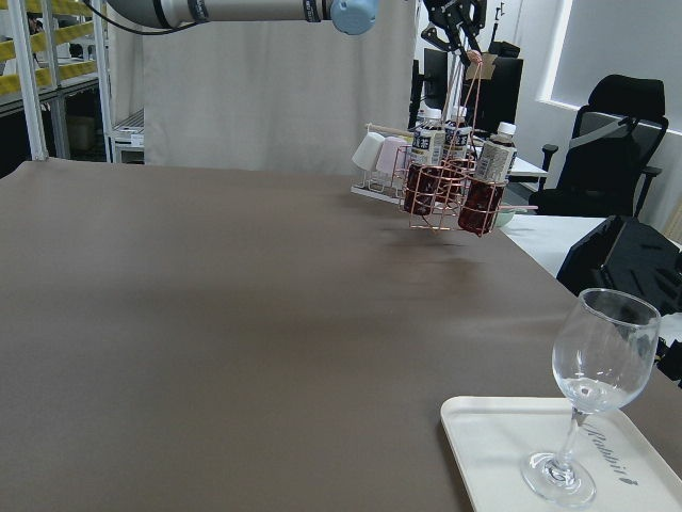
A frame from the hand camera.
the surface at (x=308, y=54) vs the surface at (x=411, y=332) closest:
surface at (x=411, y=332)
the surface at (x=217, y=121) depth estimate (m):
1.97
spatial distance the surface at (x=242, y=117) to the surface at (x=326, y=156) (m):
0.37
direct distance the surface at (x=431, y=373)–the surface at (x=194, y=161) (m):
1.65
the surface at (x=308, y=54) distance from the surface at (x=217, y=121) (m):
0.44
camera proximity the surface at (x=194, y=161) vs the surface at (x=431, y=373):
surface at (x=431, y=373)
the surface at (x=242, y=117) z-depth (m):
1.98
